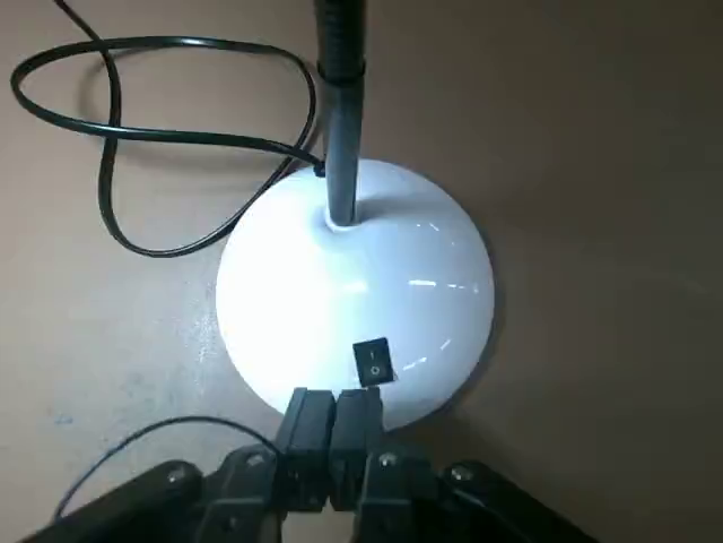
Is the spot at <450, 163> set back farther from the camera than the switch seen at <373, 361>? True or false?
true
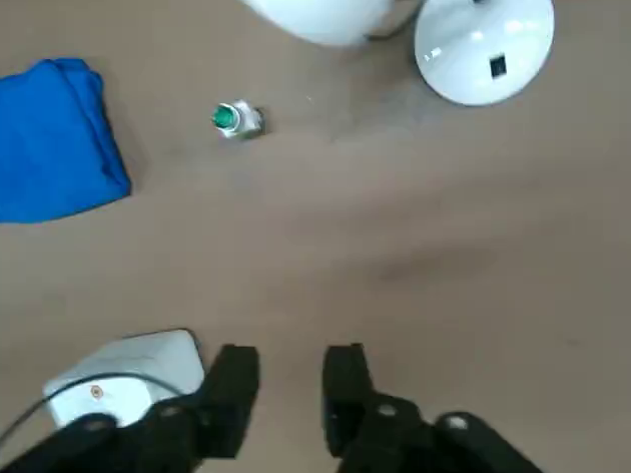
Is the green button seen at <225, 117> set back farther from the camera than the spot at <60, 130>? True or false?
false
